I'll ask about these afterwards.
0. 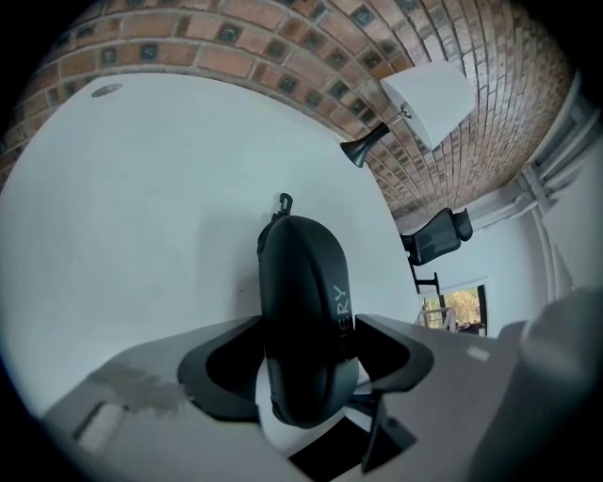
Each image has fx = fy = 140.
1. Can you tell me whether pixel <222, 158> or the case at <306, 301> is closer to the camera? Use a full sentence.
Checking pixel <222, 158> against the case at <306, 301>, the one with less depth is the case at <306, 301>.
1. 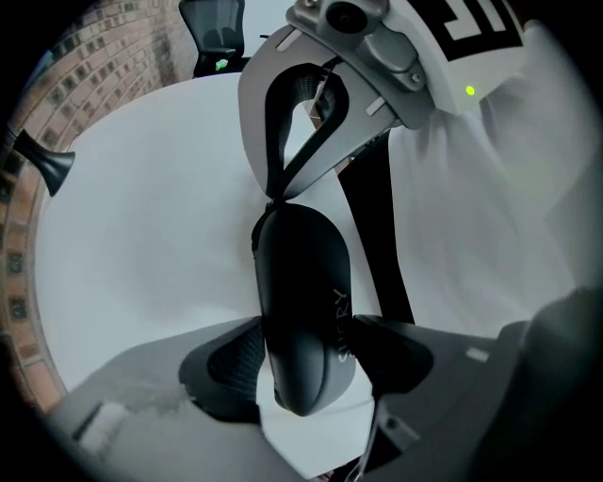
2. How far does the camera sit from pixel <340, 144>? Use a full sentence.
In camera coordinates, pixel <340, 144> has a depth of 0.076 meters.
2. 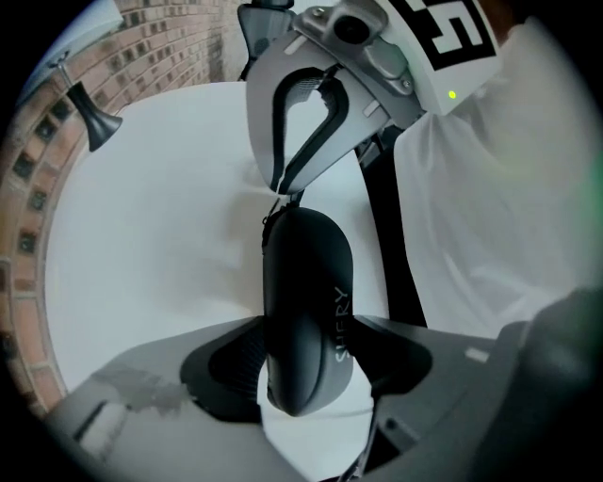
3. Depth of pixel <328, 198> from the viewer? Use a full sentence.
The range from the camera to pixel <328, 198> is 0.160 meters.
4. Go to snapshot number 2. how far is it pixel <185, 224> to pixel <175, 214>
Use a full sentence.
As the crow flies, pixel <185, 224> to pixel <175, 214> is 0.016 meters.
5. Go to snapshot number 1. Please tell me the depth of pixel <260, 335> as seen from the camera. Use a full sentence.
The distance from the camera to pixel <260, 335> is 0.096 meters.
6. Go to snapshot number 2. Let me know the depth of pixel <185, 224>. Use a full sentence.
In camera coordinates, pixel <185, 224> has a depth of 0.109 meters.
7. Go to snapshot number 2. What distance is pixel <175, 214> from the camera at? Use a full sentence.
Measured from the camera, pixel <175, 214> is 0.107 meters away.
